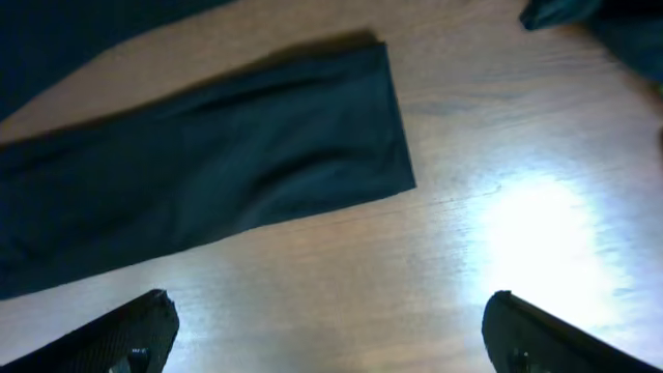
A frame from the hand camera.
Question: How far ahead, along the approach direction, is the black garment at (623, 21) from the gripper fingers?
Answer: approximately 5.7in

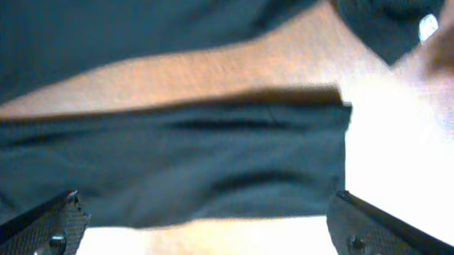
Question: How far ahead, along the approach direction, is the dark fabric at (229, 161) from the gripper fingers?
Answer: approximately 5.6in

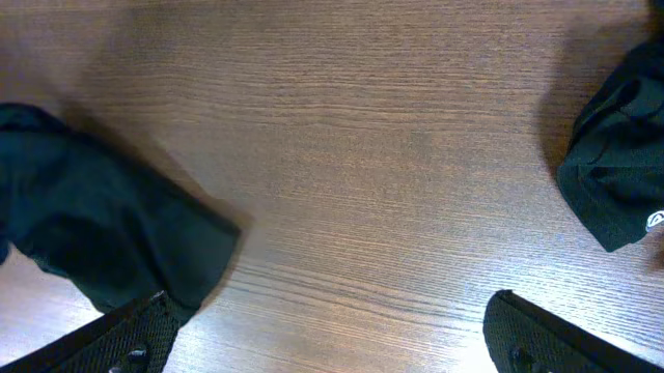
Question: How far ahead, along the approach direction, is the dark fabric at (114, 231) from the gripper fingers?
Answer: approximately 8.1in

